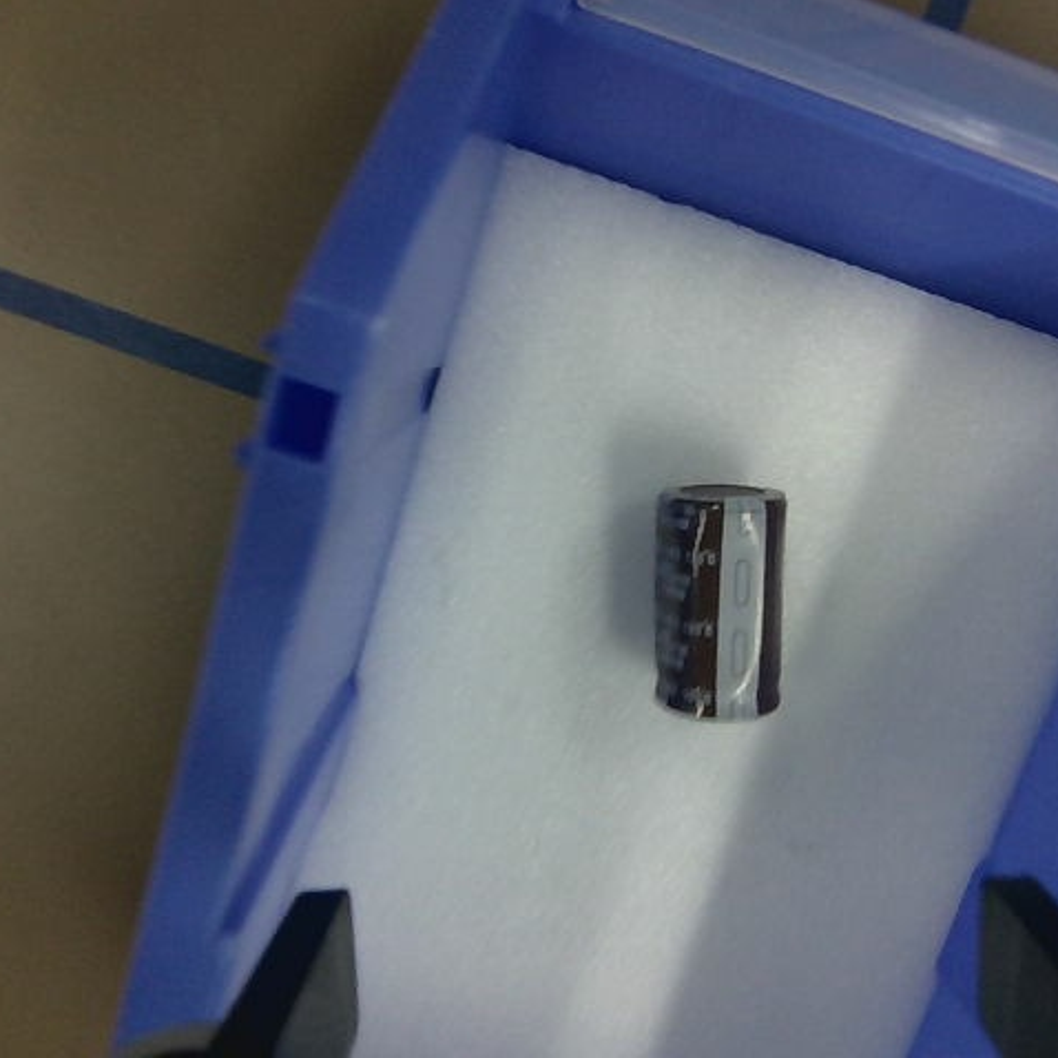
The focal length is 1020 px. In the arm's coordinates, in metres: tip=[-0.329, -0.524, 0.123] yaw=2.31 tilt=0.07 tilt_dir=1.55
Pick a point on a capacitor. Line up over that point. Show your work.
Capacitor: at (718, 532)
Where the gripper would land: (605, 676)
Error right in the picture: about 0.026 m
Error up in the picture: about 0.044 m
Picture right, in the arm's axes = (cos(yaw), sin(yaw)) = (cos(2.31), sin(2.31)) = (-0.674, 0.739)
Picture up, in the arm's axes = (-sin(yaw), cos(yaw)) = (-0.739, -0.674)
Move = error right * picture right + error up * picture up = 0.026 * (-0.674, 0.739) + 0.044 * (-0.739, -0.674) = (-0.050, -0.010) m
Target = tip + move = (-0.329, -0.524) + (-0.050, -0.010) = (-0.379, -0.534) m
Distance to move = sqrt((-0.050)^2 + (-0.010)^2) = 0.051 m
Already lined up (within 0.02 m)? 0.051 >= 0.02, so no
